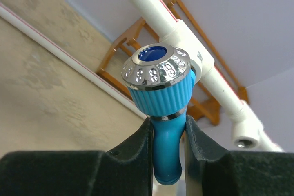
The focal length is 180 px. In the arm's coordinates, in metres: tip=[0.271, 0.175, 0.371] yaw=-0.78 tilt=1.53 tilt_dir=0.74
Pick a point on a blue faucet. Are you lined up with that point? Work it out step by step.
Blue faucet: at (162, 96)
Spot straight below the gripper: (34, 178)
Offset right in the picture ≈ -0.045 m (measured parallel to the ground, though from here the point appears right of the landing spot)
Offset up in the picture ≈ -0.018 m (measured parallel to the ground, though from here the point appears above the landing spot)
Picture right, in the arm's axes = (cos(yaw), sin(yaw)) = (cos(-0.78), sin(-0.78)) = (0.711, -0.703)
Picture up, in the arm's axes = (-sin(yaw), cos(yaw)) = (0.703, 0.711)
Move = offset right × picture right + offset up × picture up = -0.045 × (0.711, -0.703) + (-0.018) × (0.703, 0.711) = (-0.045, 0.019) m
Goal = tip + move = (0.271, 0.175) + (-0.045, 0.019) = (0.226, 0.194) m
Length of the move = √((-0.045)² + 0.019²) = 0.049 m
Lined up (within 0.02 m)? 0.049 ≥ 0.02, so no
